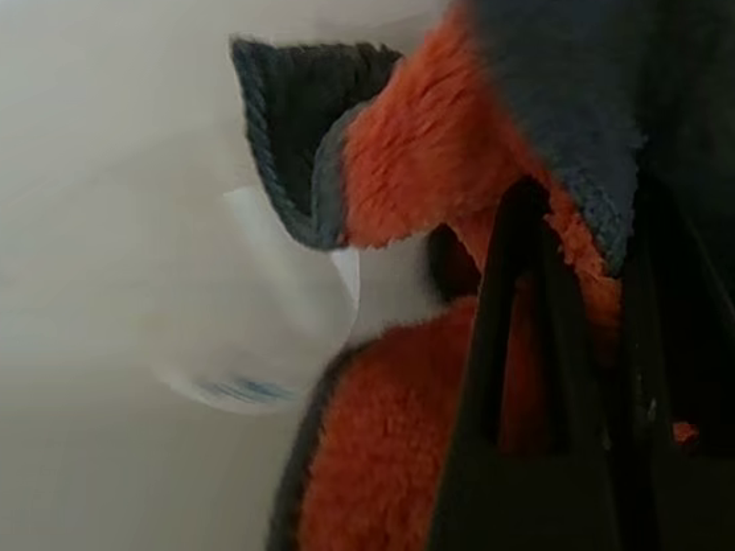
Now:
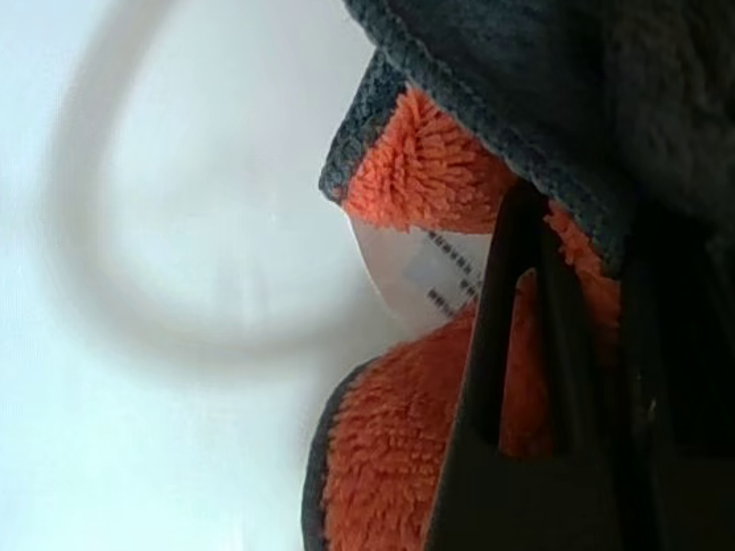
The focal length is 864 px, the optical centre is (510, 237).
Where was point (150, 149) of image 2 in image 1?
out of view
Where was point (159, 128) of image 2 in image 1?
out of view
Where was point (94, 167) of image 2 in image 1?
out of view
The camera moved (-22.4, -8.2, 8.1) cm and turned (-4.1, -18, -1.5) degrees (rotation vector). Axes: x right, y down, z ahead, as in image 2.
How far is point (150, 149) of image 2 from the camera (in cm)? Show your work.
Same point in image 1: out of view, so can't triangulate
Depth ≈ 18.2 cm
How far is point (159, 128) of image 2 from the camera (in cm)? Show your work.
Same point in image 1: out of view, so can't triangulate
Depth ≈ 18.1 cm
